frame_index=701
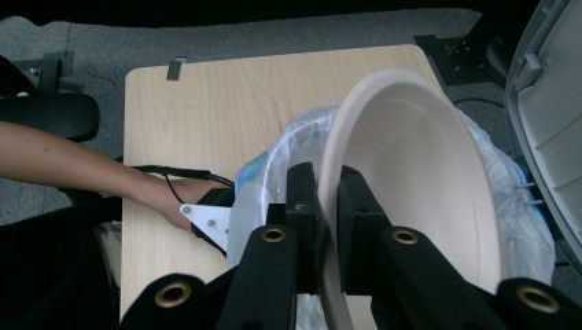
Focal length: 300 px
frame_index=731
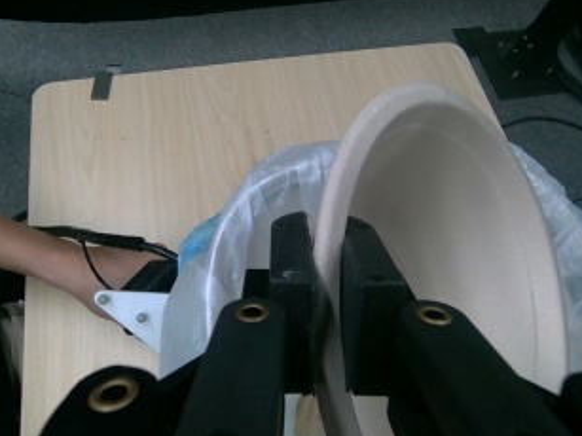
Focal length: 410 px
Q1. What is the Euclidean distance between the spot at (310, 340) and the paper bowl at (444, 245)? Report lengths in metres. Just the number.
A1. 0.134

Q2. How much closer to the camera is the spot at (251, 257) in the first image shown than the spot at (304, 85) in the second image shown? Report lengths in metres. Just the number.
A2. 0.493

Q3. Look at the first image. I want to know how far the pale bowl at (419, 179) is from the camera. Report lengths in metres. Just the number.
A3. 0.189

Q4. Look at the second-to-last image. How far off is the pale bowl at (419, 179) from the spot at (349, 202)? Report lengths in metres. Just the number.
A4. 0.126

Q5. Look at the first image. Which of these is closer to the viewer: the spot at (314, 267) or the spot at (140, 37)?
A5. spot at (314, 267)

